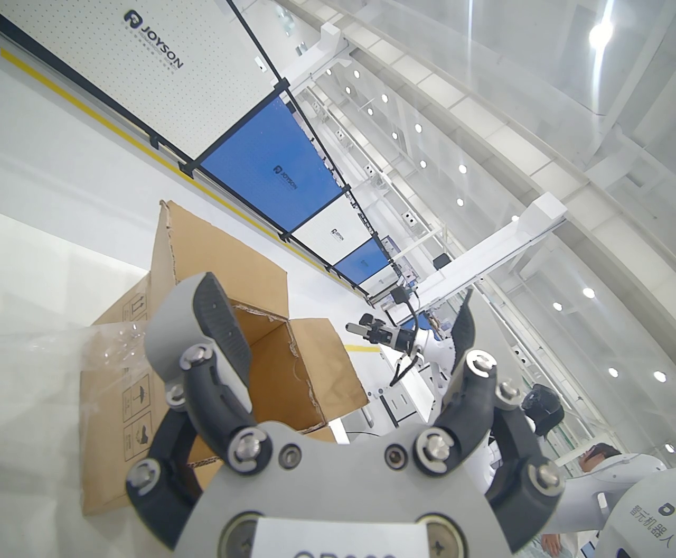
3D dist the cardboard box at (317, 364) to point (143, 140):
2.36 metres
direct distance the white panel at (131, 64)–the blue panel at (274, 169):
1.33 metres
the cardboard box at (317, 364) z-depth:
0.53 metres
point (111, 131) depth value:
1.58 metres
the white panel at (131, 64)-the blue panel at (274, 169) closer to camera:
The white panel
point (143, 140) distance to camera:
1.85 metres
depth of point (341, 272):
5.10 metres
